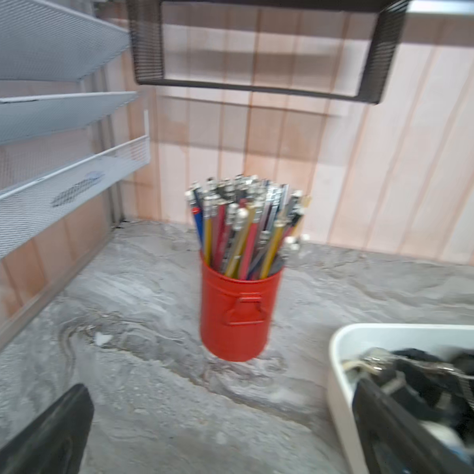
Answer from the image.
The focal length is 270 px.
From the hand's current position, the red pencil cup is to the right.
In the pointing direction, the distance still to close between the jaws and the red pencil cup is 143 mm.
